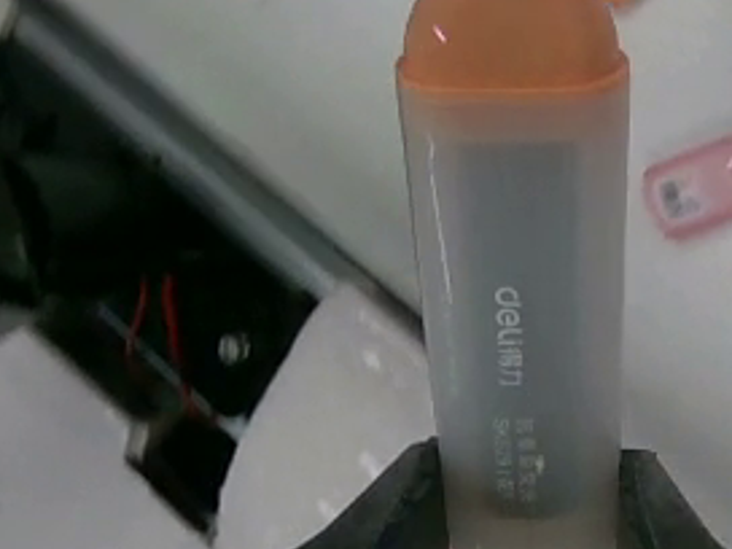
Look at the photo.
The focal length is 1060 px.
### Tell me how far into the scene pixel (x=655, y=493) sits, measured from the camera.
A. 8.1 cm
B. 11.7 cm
B

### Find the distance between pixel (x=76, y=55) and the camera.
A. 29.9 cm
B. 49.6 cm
B

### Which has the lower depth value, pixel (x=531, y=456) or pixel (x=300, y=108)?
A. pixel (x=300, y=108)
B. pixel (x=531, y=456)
B

